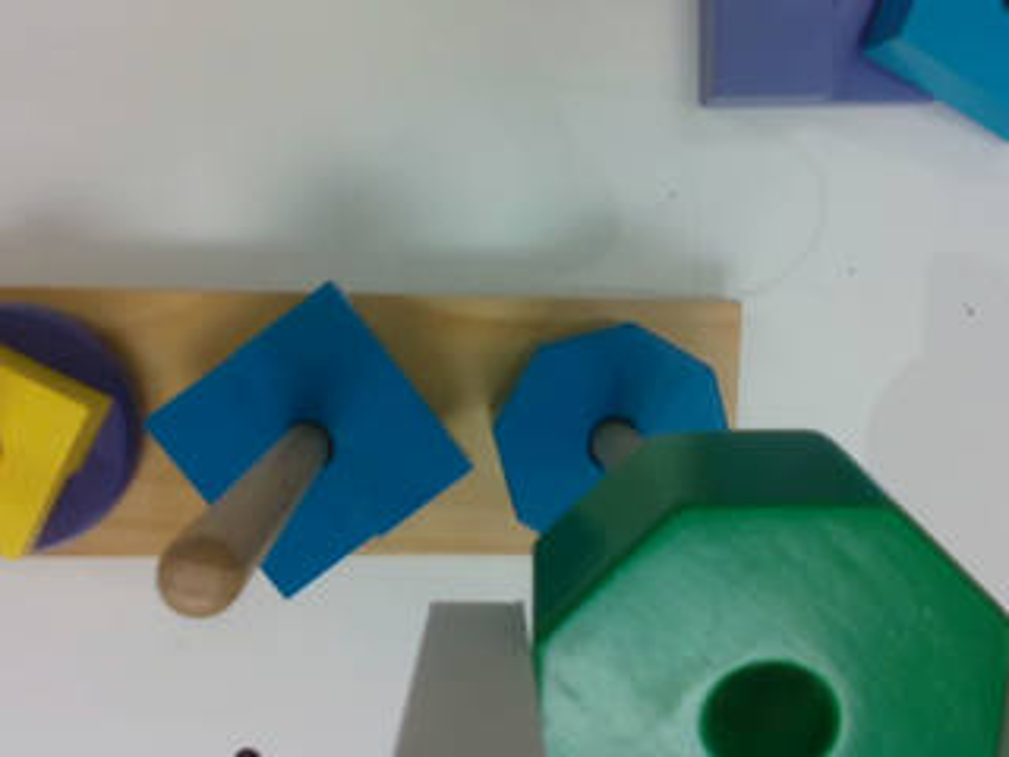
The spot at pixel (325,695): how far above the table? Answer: Its height is 0.000 meters.
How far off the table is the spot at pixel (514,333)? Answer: Its height is 0.019 meters.
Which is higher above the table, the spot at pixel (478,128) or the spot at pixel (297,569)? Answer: It's the spot at pixel (297,569).
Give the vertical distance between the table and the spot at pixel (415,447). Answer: It's 0.057 meters up.
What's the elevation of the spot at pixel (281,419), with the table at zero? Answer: Its height is 0.056 meters.
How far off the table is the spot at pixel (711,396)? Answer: Its height is 0.047 meters.
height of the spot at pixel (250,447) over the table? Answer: It's 0.054 meters up.
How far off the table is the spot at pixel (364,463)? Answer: Its height is 0.057 meters.
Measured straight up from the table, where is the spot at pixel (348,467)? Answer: It's 0.056 meters up.
